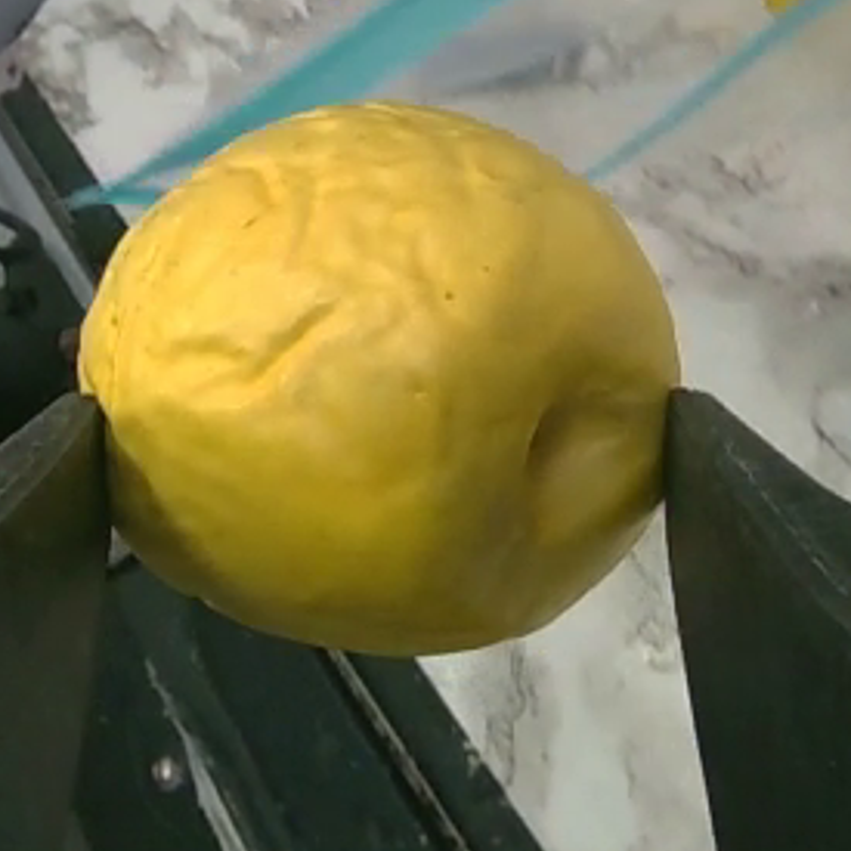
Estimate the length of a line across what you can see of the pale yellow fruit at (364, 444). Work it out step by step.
True size ≈ 6.1 cm
Opposite edges: (333, 644), (418, 109)
Size in the image = √((418 - 333)² + (644 - 109)²) = 542 px
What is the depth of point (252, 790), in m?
0.426
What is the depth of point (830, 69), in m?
0.393
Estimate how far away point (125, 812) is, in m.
0.454
